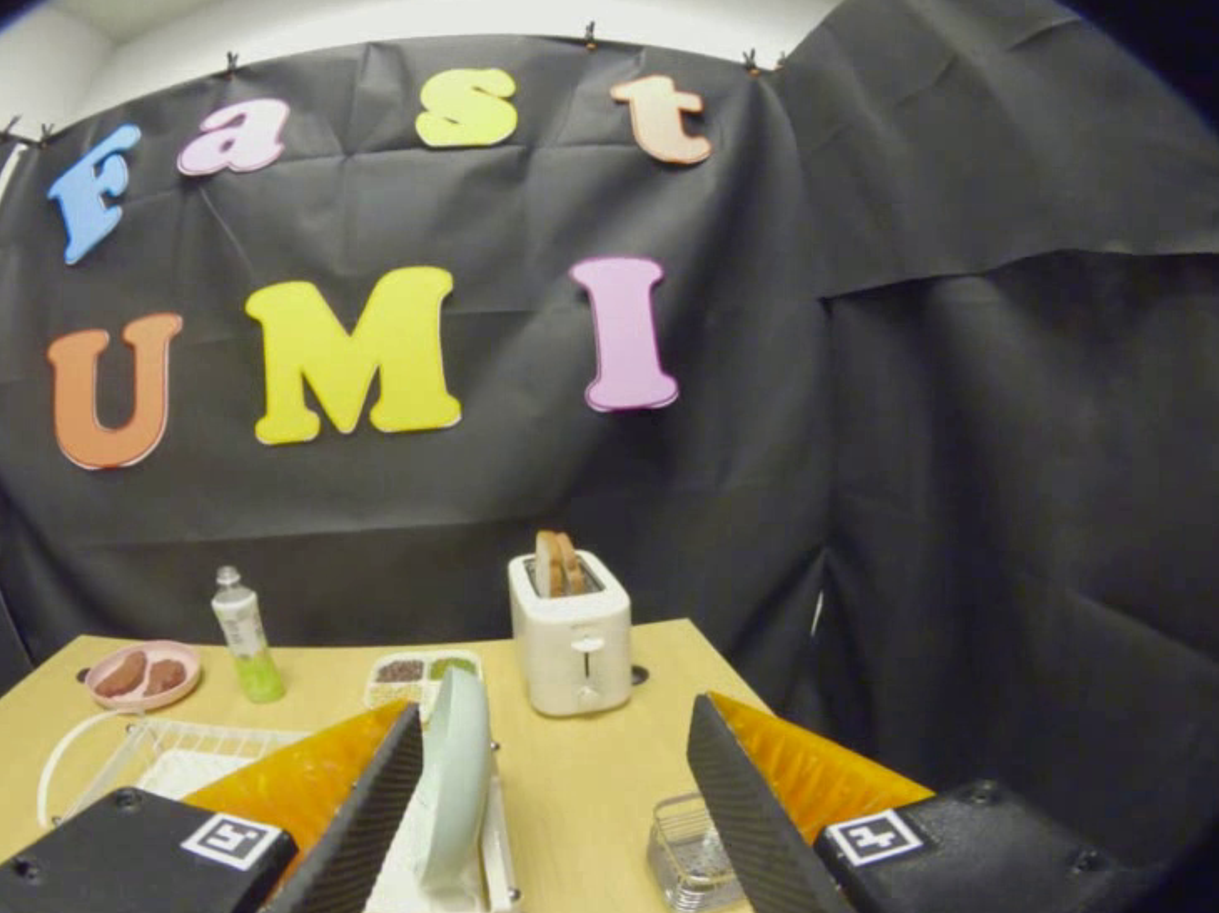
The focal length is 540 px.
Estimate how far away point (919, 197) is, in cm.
54.3
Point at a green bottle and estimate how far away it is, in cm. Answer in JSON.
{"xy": [236, 606], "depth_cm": 57.2}
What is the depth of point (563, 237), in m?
0.834
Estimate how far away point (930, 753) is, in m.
0.600
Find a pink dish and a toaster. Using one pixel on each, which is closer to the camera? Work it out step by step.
Pink dish: at (139, 698), depth ≈ 51.2 cm
Toaster: at (570, 628), depth ≈ 57.0 cm
Comparison: 51.2 < 57.0
Closer: pink dish
